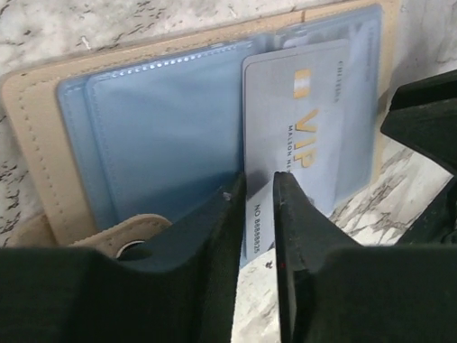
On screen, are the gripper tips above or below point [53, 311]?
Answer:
Above.
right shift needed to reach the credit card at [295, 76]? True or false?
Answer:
True.
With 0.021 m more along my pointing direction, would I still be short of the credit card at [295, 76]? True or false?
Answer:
True.
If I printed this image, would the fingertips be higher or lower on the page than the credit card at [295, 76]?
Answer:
Lower.
